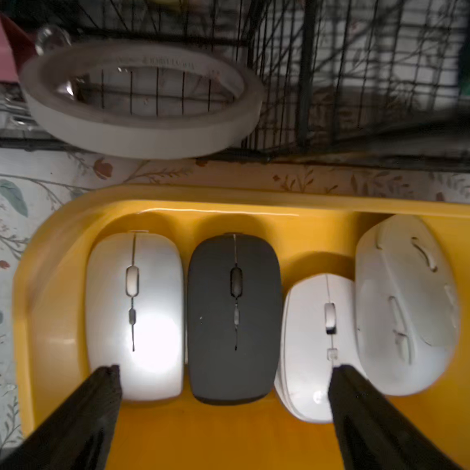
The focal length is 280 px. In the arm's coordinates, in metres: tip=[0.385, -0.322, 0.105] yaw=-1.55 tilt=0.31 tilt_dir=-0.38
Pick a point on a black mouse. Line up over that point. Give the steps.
Black mouse: pixel (235, 318)
Where the gripper would land: (206, 296)
Offset right in the picture ≈ 0.016 m
Offset up in the picture ≈ -0.012 m
Picture right, in the arm's axes = (cos(yaw), sin(yaw)) = (cos(-1.55), sin(-1.55)) = (0.021, -1.000)
Picture up, in the arm's axes = (-sin(yaw), cos(yaw)) = (1.000, 0.021)
Move = offset right * picture right + offset up * picture up = 0.016 * (0.021, -1.000) + (-0.012) * (1.000, 0.021) = (-0.012, -0.016) m
Goal = tip + move = (0.385, -0.322) + (-0.012, -0.016) = (0.373, -0.338) m
Length of the move = sqrt((-0.012)^2 + (-0.016)^2) = 0.02000 m
Already lined up (within 0.02 m)? 0.02000 >= 0.02, so no
